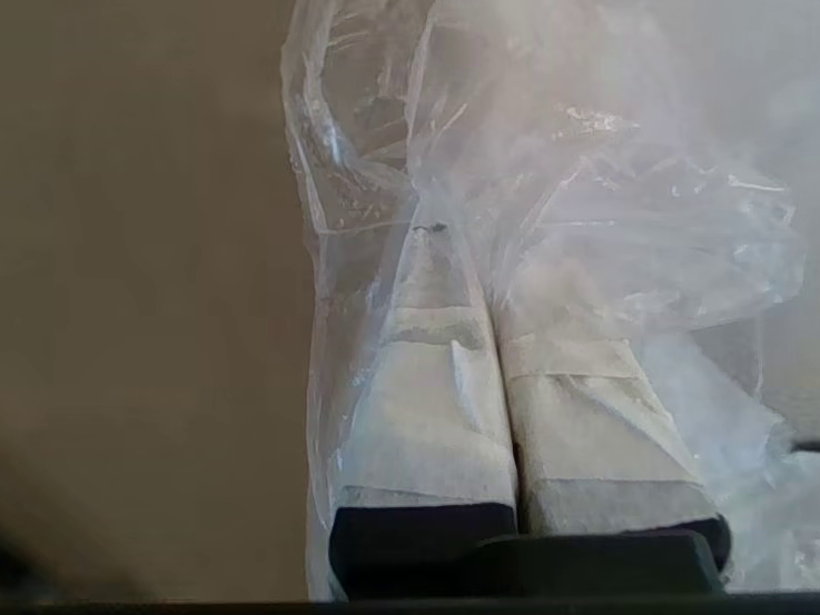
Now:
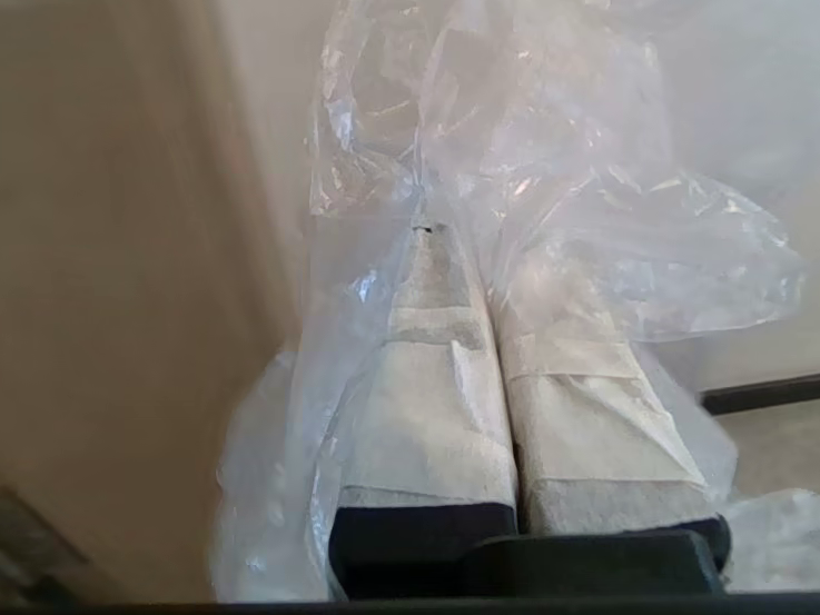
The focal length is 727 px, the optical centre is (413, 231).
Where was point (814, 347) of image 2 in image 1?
out of view
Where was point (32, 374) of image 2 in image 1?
[190, 481]
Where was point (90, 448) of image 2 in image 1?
[230, 548]
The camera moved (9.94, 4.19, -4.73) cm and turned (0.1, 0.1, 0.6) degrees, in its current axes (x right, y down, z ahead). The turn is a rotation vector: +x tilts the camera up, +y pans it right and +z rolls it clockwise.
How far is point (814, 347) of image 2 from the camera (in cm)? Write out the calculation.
Same point in image 1: out of view, so can't triangulate
Depth ≈ 82.4 cm
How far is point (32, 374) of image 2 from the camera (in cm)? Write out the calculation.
Same point in image 1: (190, 481)
Lens distortion: small
With the camera's turn undone = (190, 481) rotated by (-0.1, -0.1, -0.6) degrees = (191, 485)
Shift in x = 191 - 32 = 159 px
Pixels from centre = 191 - 413 = -222 px
Depth = (focal length × move right - pixels from centre × move ahead) / shift = (727 × 9.94 - (-222) × (-4.73)) / 159 = (7226.38 - 1050.06) / 159 = 6176.32 / 159 = 38.8 cm
